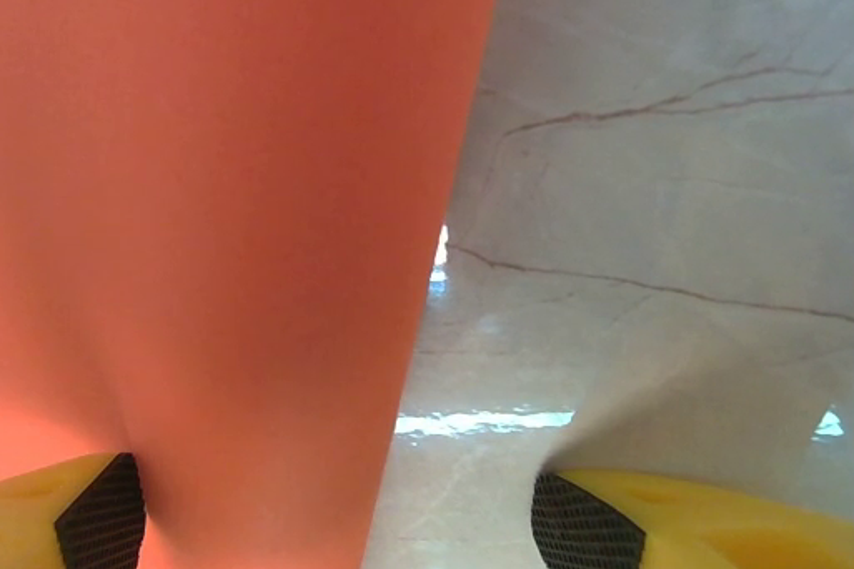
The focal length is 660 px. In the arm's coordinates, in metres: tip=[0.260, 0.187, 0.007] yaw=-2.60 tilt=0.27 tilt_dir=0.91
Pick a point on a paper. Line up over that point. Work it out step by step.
Paper: at (145, 87)
Where the gripper would land: (351, 476)
Error right in the image ≈ -0.021 m
Error up in the image ≈ 0.057 m
Image right, in the arm's axes = (cos(yaw), sin(yaw)) = (cos(-2.60), sin(-2.60)) = (-0.857, -0.516)
Image up, in the arm's axes = (-sin(yaw), cos(yaw)) = (0.516, -0.857)
Move = error right * image right + error up * image up = -0.021 * (-0.857, -0.516) + 0.057 * (0.516, -0.857) = (0.047, -0.038) m
Goal = tip + move = (0.260, 0.187) + (0.047, -0.038) = (0.307, 0.149) m
Length of the move = sqrt(0.047^2 + (-0.038)^2) = 0.060 m
Lined up already (within 0.02 m)? 0.060 >= 0.02, so no
